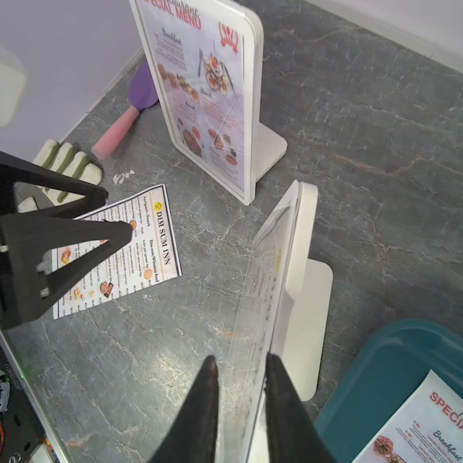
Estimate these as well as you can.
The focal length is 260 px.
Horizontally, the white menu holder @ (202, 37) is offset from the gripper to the left.
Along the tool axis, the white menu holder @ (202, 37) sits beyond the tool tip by 0.19 metres.
